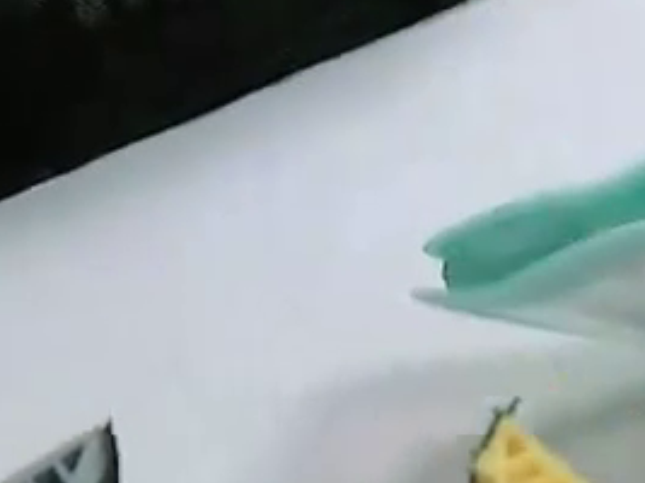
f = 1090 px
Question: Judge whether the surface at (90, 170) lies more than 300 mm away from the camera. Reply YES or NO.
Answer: YES

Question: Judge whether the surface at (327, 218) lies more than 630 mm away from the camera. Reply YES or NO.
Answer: NO

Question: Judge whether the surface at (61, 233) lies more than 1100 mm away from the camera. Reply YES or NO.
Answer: NO

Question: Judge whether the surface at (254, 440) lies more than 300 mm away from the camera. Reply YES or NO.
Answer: YES

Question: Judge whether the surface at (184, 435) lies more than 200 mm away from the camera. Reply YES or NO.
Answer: YES

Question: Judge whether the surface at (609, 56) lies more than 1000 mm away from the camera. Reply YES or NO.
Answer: NO

